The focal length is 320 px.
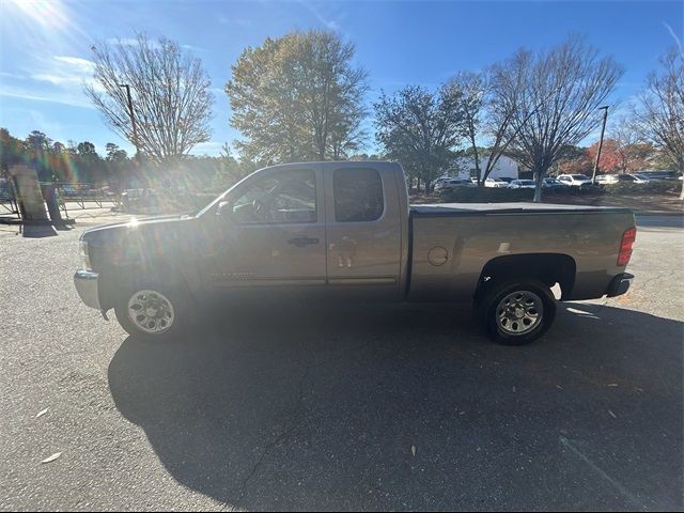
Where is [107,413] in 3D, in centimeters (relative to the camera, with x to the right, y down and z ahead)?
(-188, 126, 258)

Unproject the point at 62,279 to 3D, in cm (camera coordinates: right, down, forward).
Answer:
(-538, 44, 620)

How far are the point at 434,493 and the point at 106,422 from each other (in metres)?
2.43

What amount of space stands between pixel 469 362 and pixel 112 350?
12.5ft

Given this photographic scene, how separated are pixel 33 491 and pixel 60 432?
1.75 ft

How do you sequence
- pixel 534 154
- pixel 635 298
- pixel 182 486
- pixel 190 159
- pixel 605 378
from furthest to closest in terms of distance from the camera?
pixel 190 159
pixel 534 154
pixel 635 298
pixel 605 378
pixel 182 486

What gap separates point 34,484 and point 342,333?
2675mm

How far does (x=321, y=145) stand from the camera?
25203mm

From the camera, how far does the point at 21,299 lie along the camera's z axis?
16.8 feet

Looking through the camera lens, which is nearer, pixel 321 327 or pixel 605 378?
pixel 605 378

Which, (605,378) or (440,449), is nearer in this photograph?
(440,449)

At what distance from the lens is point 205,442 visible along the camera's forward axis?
2.26m

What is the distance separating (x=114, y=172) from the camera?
6169cm

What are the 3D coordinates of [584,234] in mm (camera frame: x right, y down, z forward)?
(2462, -223, 3275)

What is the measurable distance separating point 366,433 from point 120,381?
2338mm

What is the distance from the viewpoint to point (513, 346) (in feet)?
11.5

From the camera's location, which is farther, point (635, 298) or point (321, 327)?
point (635, 298)

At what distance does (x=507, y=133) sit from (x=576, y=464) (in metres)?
23.4

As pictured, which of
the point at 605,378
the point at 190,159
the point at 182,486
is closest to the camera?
the point at 182,486

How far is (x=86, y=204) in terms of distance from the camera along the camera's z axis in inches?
1229

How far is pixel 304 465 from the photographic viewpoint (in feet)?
6.81

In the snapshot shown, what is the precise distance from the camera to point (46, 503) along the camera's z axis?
186 centimetres

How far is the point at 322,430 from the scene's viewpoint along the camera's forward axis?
2.36 metres
